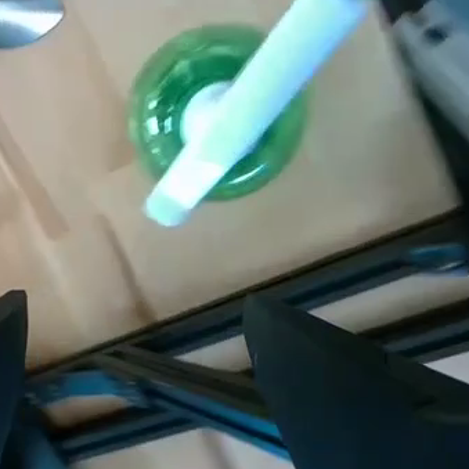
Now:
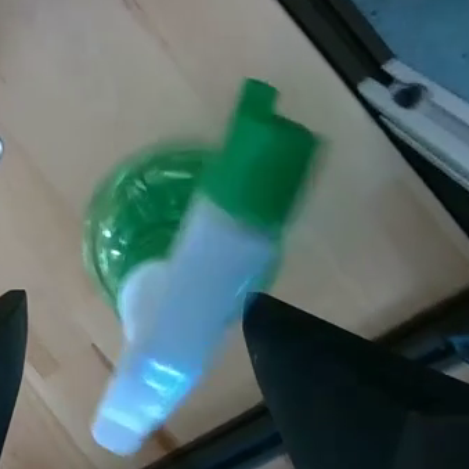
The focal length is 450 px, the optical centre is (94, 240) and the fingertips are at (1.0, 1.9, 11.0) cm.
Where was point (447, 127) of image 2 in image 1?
[462, 67]
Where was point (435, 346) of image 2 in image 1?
[396, 257]
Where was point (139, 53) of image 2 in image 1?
out of view
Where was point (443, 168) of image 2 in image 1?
[450, 105]
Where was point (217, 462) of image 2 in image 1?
[189, 332]
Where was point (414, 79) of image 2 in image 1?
[444, 20]
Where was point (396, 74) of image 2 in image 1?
[431, 13]
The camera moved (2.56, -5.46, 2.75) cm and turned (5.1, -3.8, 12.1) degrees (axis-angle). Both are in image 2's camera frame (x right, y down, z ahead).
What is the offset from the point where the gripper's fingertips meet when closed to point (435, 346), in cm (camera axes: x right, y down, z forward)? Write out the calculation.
In image 1: (396, 257)
Lens distortion: small
Corrected for the turn = (396, 257) rotated by (-5.1, 3.8, -12.1) degrees = (442, 228)
Shift in y = 228 − 346 = -118 px
Pixels from centre = 228 − 240 = -12 px
Depth = (focal length × move down − pixels from centre × move ahead) / shift = (450 × (-5.46) − (-12) × 2.75) / (-118) = (-2457 − (-33)) / (-118) = -2424 / (-118) = 20.5 cm
Right of the camera ≈ 15.7 cm
Down from the camera ≈ 4.9 cm
Offset = (right, down, depth) − fingertips = (15.7, 4.9, 20.5) − (1.0, 1.9, 11.0) = (14.7, 3.0, 9.5) cm
Between the fingers? no
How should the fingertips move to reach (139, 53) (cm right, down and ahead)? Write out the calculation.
In image 1: out of view, so can't triangulate
Depth by eye ≈ 22.1 cm
Right of the camera = (x − centre x) × depth / focal length = (139 − 94) × 22.1 / 450 = 2.2 cm
Down from the camera = (y − centre y) × depth / focal length = (53 − 240) × 22.1 / 450 = -9.2 cm
Offset = (right, down, depth) − fingertips = (2.2, -9.2, 22.1) − (1.0, 1.9, 11.0) = (1.2, -11.1, 11.1) cm
Between the fingers? no
